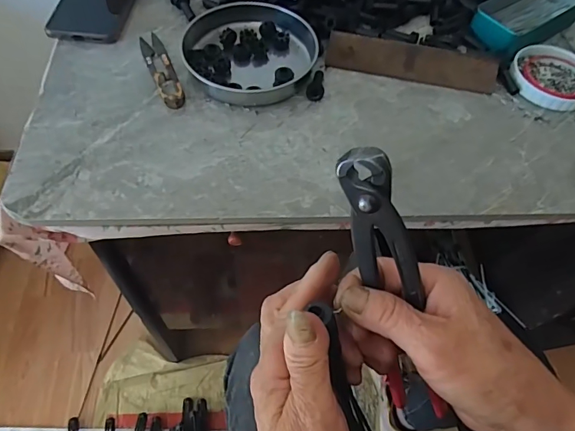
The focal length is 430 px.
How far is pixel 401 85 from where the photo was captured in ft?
1.544

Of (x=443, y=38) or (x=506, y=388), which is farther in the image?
(x=443, y=38)

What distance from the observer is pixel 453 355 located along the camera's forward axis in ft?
0.706

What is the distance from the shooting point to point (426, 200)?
1.267 feet

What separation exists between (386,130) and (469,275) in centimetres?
88.2

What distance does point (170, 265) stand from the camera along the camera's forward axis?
100.2cm

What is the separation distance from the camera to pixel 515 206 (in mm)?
389

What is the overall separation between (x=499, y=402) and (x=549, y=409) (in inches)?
0.96

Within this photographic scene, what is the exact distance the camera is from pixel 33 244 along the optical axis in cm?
40.7

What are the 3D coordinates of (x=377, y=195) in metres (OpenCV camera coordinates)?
(0.045, -0.010, 0.213)

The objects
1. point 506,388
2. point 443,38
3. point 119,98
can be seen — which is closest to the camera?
point 506,388

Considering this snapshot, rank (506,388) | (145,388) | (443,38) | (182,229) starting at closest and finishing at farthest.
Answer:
1. (506,388)
2. (182,229)
3. (443,38)
4. (145,388)

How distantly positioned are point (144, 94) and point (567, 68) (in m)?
0.471

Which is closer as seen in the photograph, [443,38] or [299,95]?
[299,95]

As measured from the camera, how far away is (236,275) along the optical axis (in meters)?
1.056

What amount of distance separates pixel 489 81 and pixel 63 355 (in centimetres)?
107.9

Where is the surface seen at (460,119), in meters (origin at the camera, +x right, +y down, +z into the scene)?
(0.180, -0.100, 0.445)

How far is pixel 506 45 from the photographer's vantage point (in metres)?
0.487

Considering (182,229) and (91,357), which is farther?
(91,357)

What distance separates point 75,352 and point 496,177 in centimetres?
103.7

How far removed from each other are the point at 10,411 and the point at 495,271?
120.0 cm

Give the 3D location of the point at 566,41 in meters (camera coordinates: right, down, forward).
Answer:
(0.347, -0.217, 0.536)

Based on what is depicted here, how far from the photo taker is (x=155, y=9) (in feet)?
1.713
